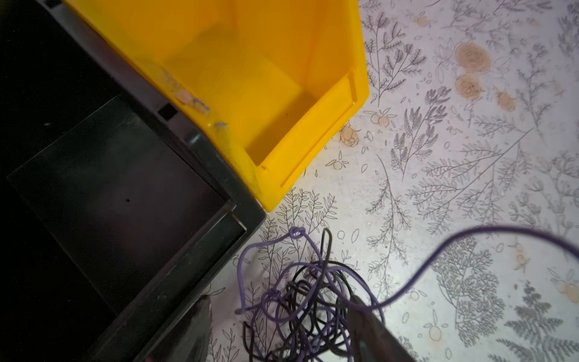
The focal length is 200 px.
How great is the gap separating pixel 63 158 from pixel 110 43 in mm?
111

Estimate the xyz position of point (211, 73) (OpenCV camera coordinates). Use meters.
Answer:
(-0.064, -0.096, 0.183)

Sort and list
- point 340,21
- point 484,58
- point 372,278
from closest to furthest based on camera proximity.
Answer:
point 340,21
point 372,278
point 484,58

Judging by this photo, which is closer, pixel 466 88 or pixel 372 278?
pixel 372 278

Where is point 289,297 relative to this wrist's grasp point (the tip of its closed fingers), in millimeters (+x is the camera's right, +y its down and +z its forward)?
(5, 21, 45)

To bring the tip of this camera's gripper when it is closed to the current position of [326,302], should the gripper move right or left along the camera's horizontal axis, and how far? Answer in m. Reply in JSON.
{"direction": "right", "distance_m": 0.030}

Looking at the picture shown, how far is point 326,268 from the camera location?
14.7 cm

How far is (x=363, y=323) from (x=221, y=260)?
75 millimetres

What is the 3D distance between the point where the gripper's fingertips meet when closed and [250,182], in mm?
57

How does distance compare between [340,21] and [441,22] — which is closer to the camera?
[340,21]

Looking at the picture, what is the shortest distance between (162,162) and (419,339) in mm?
222

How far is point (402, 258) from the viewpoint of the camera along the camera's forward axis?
0.497 feet

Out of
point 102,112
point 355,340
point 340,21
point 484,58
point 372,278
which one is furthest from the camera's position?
point 484,58

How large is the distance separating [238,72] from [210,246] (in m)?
0.149

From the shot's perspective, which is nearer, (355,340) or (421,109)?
(355,340)

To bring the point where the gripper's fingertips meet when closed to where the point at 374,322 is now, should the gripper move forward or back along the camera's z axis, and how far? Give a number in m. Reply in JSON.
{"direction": "back", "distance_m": 0.021}

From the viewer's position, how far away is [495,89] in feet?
0.652

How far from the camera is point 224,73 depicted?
0.604 feet

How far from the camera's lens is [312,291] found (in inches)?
5.60

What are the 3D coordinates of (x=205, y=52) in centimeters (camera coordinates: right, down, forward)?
(-7.2, -11.7, 18.9)

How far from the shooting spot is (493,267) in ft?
0.504

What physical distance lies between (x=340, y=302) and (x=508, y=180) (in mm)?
177

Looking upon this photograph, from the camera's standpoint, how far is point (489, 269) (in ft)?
0.502

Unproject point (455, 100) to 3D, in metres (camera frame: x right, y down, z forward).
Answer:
(0.164, -0.078, 0.193)

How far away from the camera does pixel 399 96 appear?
191 millimetres

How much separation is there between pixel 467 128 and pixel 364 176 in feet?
0.368

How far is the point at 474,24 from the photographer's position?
0.221m
